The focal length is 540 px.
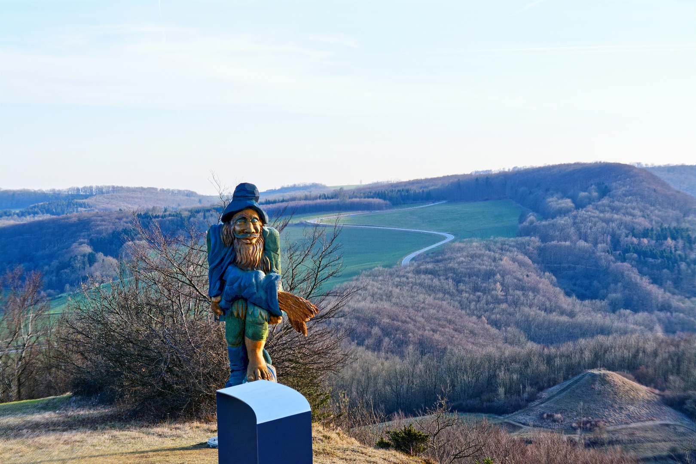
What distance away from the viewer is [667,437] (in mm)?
32875

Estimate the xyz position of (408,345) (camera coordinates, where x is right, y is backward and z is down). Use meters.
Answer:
(5.55, -49.50, 10.33)

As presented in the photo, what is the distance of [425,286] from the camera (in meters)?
64.8

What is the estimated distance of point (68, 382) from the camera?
968 inches

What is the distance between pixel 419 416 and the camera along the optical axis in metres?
30.8

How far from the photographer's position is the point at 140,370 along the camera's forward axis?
51.6ft

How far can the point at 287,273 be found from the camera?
18.2 m

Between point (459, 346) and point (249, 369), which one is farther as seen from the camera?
point (459, 346)

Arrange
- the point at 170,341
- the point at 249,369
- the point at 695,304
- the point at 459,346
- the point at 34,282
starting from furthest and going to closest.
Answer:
the point at 695,304
the point at 459,346
the point at 34,282
the point at 170,341
the point at 249,369

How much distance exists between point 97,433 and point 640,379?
4219 cm

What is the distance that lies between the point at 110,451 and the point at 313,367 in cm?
730

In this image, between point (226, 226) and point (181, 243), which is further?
point (181, 243)

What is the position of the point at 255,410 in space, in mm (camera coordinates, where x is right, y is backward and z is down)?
(-826, -4859, 1596)

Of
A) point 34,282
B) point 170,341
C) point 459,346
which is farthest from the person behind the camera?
point 459,346

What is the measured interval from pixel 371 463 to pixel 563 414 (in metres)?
28.0

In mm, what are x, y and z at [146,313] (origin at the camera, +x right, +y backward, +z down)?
(-5956, -16047, 2422)

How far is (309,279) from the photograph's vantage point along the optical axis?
18047mm

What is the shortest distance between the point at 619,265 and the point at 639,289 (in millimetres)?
5627

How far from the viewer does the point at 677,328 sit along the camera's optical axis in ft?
208

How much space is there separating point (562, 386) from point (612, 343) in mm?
11454

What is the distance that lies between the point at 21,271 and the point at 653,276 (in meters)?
78.6

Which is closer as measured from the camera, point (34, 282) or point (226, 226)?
point (226, 226)

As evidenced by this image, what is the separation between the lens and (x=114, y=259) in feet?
122
